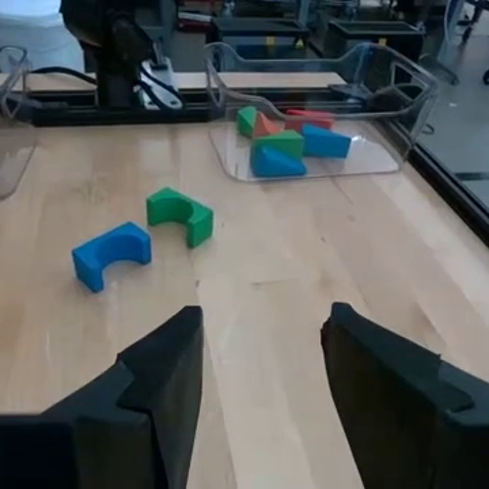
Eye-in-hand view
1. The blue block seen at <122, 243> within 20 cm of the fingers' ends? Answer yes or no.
no
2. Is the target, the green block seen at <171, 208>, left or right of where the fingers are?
left
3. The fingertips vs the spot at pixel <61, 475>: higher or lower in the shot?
higher
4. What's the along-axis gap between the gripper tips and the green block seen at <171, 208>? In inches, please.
12.6
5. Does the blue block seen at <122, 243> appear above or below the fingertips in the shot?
above
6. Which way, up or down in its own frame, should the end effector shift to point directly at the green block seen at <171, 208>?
down
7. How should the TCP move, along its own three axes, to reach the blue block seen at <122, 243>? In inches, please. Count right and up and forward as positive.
[-3.9, -3.0, 10.3]
